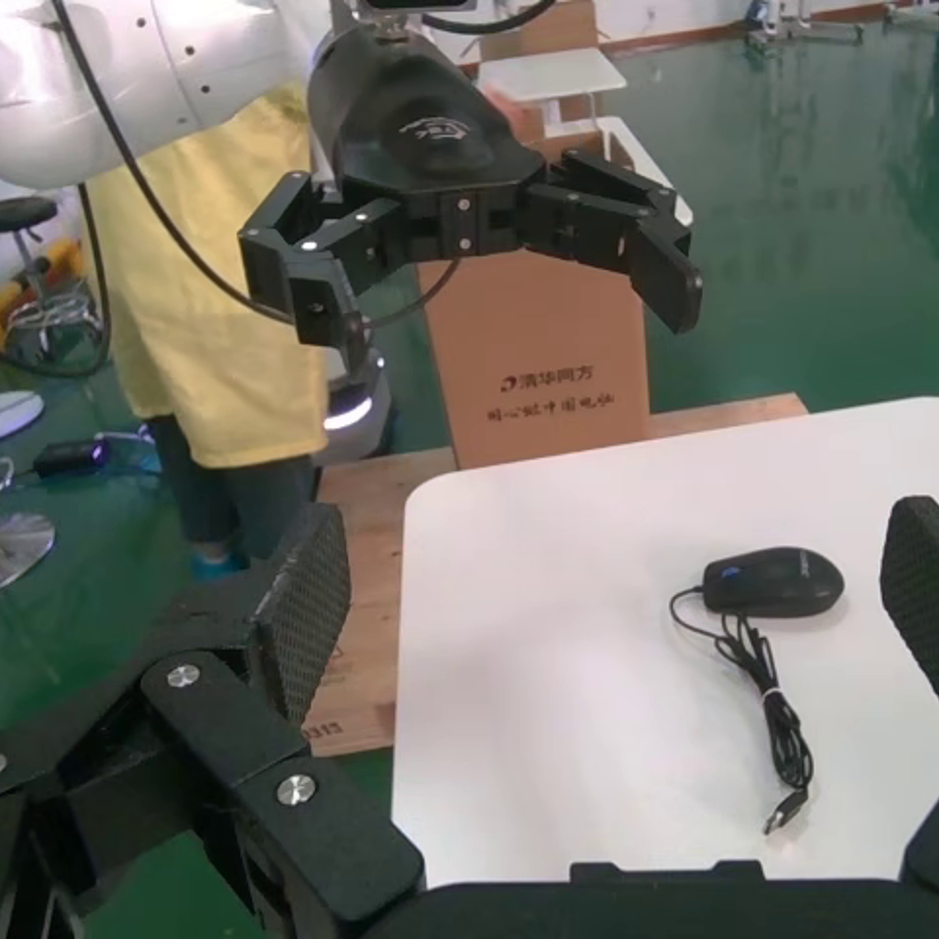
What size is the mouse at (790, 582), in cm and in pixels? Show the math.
Actual size ≈ 9.0 cm
Edge pixels: (703, 582), (844, 582)
Size in pixels = 844 - 703 = 141 px
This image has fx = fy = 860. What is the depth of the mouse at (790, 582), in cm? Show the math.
Distance from the camera = focal length · actual size / size in pixels = 860 · 9.0 / 141 = 54.9 cm
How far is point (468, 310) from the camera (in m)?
1.163
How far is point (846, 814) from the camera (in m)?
0.437
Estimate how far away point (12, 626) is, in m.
1.651
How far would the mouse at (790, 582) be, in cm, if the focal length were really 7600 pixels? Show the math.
Distance from the camera = focal length · actual size / size in pixels = 7600 · 9.0 / 141 = 485.1 cm
